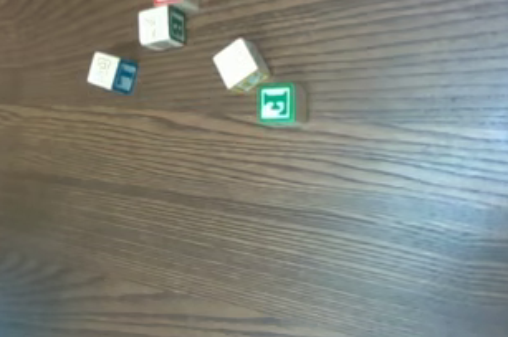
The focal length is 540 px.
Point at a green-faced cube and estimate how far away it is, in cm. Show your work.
Location: (164, 22)
Edges: (139, 28), (186, 28)
Size in the image = 186 − 139 = 47 px
Actual size ≈ 4.0 cm
Distance = focal length × actual size / size in the image = 540 × 4.0 / 47 = 46.0 cm
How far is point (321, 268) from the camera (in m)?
0.42
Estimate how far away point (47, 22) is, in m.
0.56
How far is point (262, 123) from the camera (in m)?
0.41
